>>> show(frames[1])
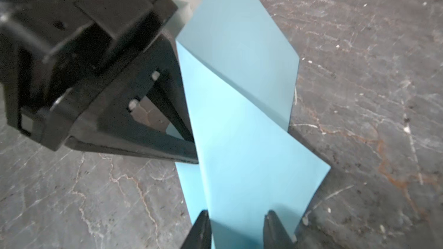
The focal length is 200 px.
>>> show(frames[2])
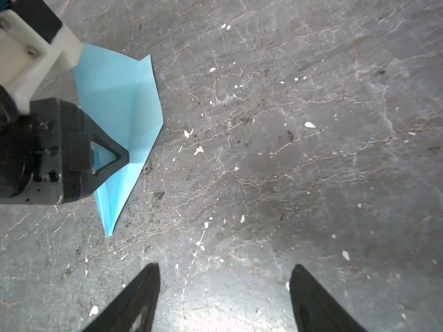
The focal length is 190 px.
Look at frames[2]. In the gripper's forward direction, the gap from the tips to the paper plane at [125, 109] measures 177 millimetres.
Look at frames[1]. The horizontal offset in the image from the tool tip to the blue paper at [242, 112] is 4 millimetres to the right.
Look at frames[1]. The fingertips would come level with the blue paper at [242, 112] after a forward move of 41 millimetres.
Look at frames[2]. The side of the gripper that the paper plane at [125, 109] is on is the left.
